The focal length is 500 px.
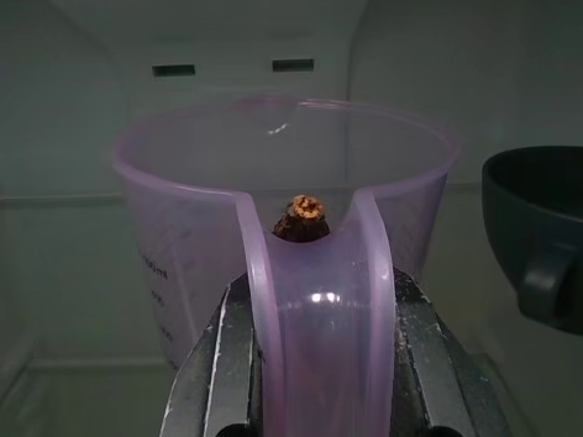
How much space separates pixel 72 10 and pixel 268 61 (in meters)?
0.130

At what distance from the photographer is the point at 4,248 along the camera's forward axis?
1.376 feet

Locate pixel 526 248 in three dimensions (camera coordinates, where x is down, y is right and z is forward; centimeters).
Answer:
(1.2, 9.8, 21.4)

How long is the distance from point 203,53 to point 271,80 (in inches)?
2.01

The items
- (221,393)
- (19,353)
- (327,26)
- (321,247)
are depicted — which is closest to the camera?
(221,393)

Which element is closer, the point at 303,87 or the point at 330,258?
the point at 330,258

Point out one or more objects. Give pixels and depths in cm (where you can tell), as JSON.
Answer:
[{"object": "dark grey cup", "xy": [573, 231], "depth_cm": 19.9}, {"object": "translucent pink measuring cup", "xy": [283, 183]}, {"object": "brown stem", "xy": [301, 217]}]

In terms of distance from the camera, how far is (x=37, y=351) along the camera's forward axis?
0.465 meters

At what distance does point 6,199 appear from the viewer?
15.51 inches

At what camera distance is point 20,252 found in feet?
1.385

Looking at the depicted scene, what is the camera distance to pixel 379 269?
0.266ft

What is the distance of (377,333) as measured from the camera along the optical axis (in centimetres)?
7.8

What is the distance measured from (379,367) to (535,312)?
15.0 centimetres

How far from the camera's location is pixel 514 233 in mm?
219

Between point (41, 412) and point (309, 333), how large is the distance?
46.7cm

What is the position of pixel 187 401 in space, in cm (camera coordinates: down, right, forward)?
(2.5, -1.4, 6.8)

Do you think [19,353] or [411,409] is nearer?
[411,409]

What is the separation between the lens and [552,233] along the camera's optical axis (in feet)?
0.671
